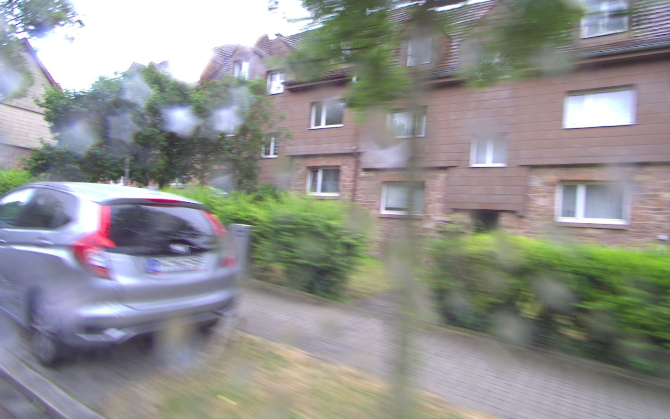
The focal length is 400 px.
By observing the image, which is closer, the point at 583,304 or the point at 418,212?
the point at 418,212

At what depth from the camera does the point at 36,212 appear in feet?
13.5

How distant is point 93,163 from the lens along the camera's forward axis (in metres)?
12.2

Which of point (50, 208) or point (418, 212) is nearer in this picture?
point (418, 212)

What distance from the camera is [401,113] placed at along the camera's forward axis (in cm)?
260

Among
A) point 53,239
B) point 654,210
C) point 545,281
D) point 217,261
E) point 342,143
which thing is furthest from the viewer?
point 342,143

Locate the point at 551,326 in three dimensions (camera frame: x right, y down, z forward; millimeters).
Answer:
(2853, 1483, 5032)

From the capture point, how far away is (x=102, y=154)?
12.1 metres

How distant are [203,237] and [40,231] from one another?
1391mm

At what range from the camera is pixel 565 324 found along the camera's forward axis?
16.4 feet

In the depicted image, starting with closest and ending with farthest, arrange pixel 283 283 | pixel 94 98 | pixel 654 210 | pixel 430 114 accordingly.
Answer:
pixel 430 114 < pixel 283 283 < pixel 654 210 < pixel 94 98

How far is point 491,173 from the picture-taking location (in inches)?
497

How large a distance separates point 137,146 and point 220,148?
8.81 ft

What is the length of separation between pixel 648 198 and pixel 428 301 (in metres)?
8.62

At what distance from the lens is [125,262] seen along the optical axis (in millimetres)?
3371

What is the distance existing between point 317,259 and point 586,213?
30.3 feet

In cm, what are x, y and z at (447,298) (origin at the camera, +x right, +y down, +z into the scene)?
(164, 125, 566)

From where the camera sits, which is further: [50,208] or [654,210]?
[654,210]

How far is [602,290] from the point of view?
461 cm

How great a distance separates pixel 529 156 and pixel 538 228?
214 cm

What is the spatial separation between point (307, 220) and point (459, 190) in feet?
25.8

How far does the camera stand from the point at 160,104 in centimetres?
1260

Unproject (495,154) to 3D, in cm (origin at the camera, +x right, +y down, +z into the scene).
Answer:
(529, -172, 1289)
